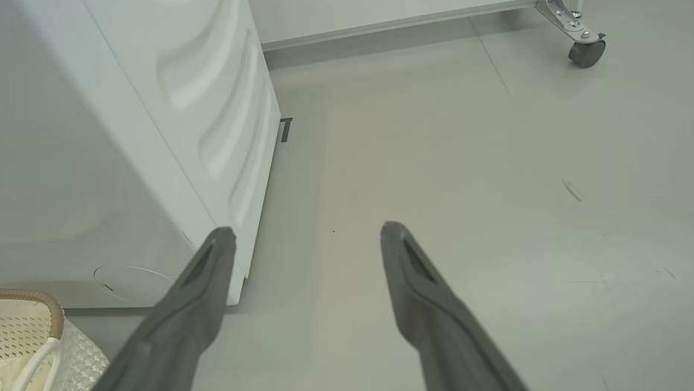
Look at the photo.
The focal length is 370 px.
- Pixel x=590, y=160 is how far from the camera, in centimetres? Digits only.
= 57.7
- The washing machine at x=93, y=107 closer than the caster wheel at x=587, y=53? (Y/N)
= Y
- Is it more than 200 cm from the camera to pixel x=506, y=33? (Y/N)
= N
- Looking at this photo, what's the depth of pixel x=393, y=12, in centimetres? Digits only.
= 78.4
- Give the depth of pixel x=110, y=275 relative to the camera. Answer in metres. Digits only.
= 0.407
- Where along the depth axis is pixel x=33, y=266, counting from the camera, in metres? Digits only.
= 0.395
